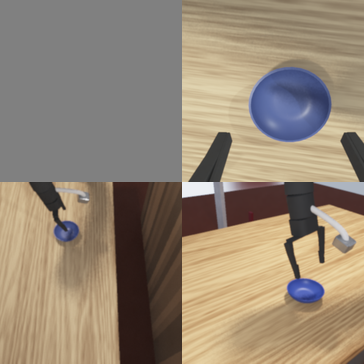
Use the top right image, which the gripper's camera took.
If I'm looking through this camera, how far away is the bowl seen at 289,104 in centimeters? Format: JSON
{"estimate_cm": 19}
Tell me whether the spot at 204,100 is closer to the camera than the spot at 280,68. Format: JSON
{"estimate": false}
Using depth, how far is the spot at 287,85 from the bowl seen at 289,104 in centimeters? Format: JSON
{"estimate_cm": 3}
quick q: the spot at 184,70 under 10 cm from the cam? Format: JSON
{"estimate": false}
Checking: how far is the spot at 287,17 from my camera right now in centimeters? Format: JSON
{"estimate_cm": 16}
How far is the spot at 264,132 from me, looking through this camera in centimeters? Format: JSON
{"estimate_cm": 18}
